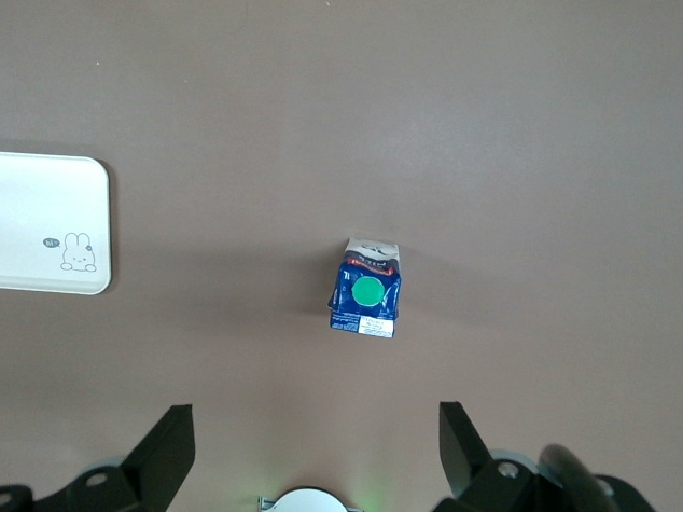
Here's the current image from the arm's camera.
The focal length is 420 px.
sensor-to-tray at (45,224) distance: 67.4 cm
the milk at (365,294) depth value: 45.6 cm
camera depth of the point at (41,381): 72.7 cm
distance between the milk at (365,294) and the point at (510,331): 32.6 cm
